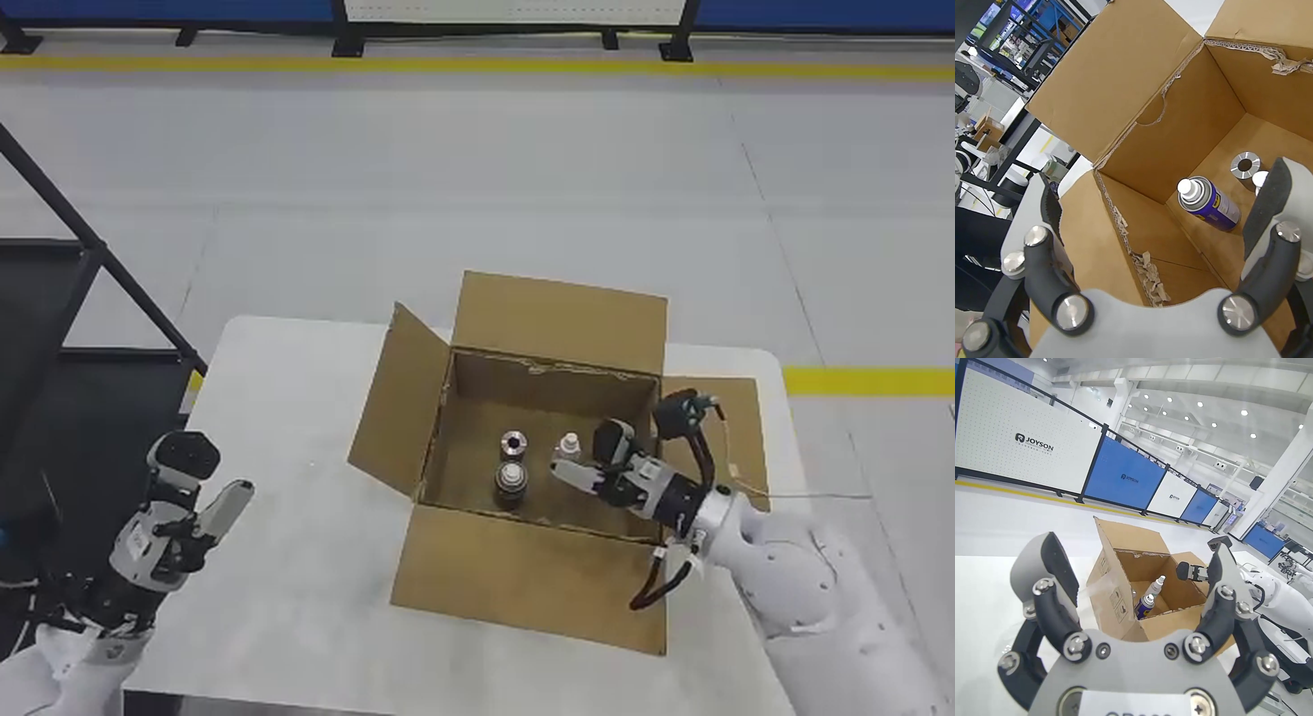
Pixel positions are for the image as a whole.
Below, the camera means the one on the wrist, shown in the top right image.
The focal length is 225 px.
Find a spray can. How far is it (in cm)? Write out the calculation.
Pixel: (1208, 203)
Endpoints: (1198, 217), (1217, 189)
Apparent span = √((1217 − 1198)² + (217 − 189)²) = 34 px
Physical span ≈ 3.9 cm
Distance from the camera = focal length × physical span / apparent span = 225 × 3.9 / 34 = 25.8 cm
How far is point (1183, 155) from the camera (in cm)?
36.7
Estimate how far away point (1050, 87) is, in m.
0.294
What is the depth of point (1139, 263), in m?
0.204
